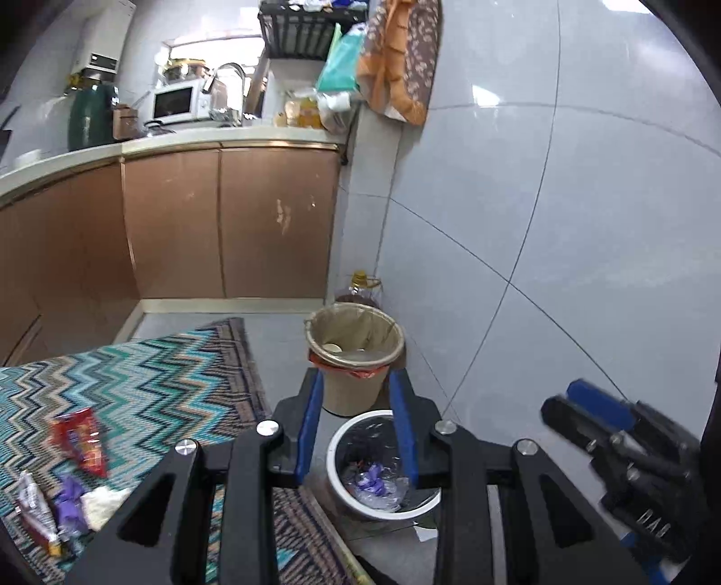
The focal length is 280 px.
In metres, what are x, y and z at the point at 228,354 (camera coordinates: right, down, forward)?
(-0.178, 0.072, 0.350)

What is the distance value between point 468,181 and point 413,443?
21.16 inches

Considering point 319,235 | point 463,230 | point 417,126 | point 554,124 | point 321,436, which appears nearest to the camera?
point 554,124

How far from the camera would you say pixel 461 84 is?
1.455ft

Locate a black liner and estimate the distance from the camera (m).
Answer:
[341,455], 0.512 m

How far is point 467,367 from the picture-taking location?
0.505 meters

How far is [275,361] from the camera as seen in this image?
99.9cm

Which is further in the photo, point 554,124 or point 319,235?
point 319,235

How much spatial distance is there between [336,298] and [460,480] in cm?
95.8

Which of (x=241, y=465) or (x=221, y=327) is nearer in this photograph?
(x=241, y=465)

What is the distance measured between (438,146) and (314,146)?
1.668 feet

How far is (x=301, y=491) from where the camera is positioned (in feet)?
0.730

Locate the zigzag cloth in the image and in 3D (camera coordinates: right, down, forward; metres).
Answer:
(149, 383), at (-0.279, 0.108, 0.284)

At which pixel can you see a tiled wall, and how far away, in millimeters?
(541, 225), 327 millimeters

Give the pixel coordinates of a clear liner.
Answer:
[354, 360]

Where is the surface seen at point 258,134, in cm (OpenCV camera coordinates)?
(-35.3, -60.2, 81.3)

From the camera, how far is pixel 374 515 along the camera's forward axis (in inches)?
14.11

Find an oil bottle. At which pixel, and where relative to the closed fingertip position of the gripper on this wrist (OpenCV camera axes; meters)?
(363, 288), offset (0.022, -0.082, 0.797)

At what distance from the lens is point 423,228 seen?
678mm

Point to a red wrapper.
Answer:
[79, 441]

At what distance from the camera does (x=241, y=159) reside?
0.849 meters

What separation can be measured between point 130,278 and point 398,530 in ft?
4.441

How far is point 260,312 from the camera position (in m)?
1.223
